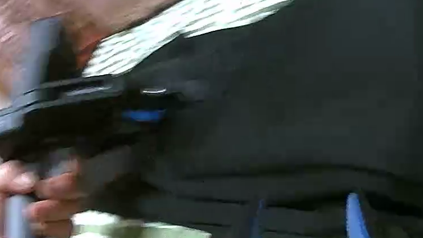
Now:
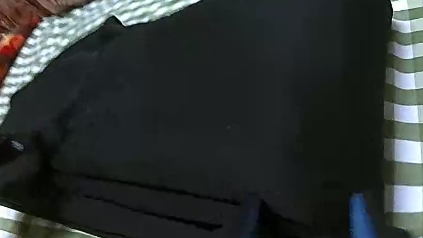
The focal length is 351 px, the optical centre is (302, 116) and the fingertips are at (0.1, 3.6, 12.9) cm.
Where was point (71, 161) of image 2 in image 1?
[164, 163]
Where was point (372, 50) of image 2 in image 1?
out of view
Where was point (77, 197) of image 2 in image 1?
[170, 197]
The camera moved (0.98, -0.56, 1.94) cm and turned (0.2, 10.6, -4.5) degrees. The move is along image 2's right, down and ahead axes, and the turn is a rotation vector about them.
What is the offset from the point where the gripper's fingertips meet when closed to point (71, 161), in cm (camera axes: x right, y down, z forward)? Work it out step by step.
Same point in image 1: (164, 163)
Lens distortion: too large to triangulate
Depth by eye ~ 19.2 cm
Right of the camera ~ -15.2 cm
Down from the camera ~ 3.0 cm
From the fingertips = (right, down, depth) - fingertips = (-15.2, 3.0, 19.2) - (0.1, 3.6, 12.9) = (-15.3, -0.6, 6.3) cm
Would closing now pinch that exact spot? no
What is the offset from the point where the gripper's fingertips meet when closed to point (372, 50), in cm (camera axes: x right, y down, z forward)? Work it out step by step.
Same point in image 1: out of view, so can't triangulate
Depth by eye ~ 18.0 cm
Right of the camera = (x - centre x) * depth / focal length = (372 - 302) * 18.0 / 351 = 3.6 cm
Down from the camera = (y - centre y) * depth / focal length = (50 - 116) * 18.0 / 351 = -3.4 cm
From the fingertips = (right, down, depth) - fingertips = (3.6, -3.4, 18.0) - (0.1, 3.6, 12.9) = (3.5, -7.0, 5.1) cm
Would closing now pinch that exact spot? no
